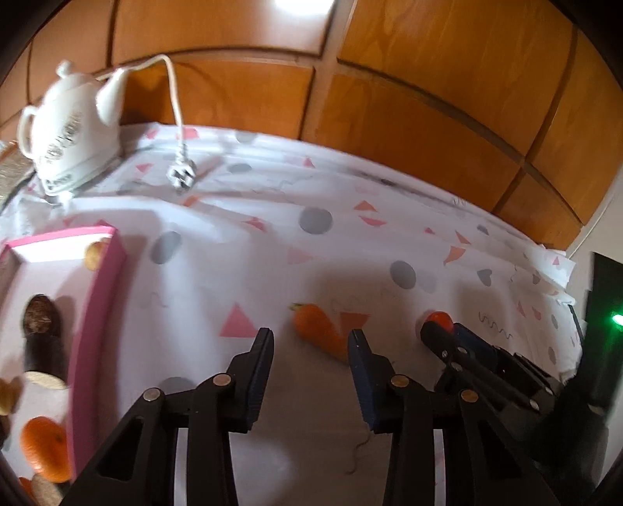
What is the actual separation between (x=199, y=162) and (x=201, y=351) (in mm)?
249

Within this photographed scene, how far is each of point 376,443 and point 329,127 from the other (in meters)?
0.363

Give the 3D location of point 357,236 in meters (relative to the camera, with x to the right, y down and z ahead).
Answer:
(0.046, -0.033, 0.224)

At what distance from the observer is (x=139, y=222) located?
174mm

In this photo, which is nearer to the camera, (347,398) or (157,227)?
(347,398)

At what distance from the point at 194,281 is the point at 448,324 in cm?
19.7

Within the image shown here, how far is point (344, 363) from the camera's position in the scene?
153 millimetres

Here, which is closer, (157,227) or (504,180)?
(157,227)

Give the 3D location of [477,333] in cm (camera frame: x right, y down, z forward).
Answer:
(17.7, 6.5, 20.0)

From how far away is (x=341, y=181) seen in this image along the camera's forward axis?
289 millimetres

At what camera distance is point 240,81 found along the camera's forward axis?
0.244 meters

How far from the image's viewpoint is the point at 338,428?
0.122 meters

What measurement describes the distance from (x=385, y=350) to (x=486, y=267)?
0.199 m

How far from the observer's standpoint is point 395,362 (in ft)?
0.529

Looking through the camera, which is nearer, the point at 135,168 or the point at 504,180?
the point at 135,168

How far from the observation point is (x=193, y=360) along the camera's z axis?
125mm

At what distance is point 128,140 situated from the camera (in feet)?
0.842
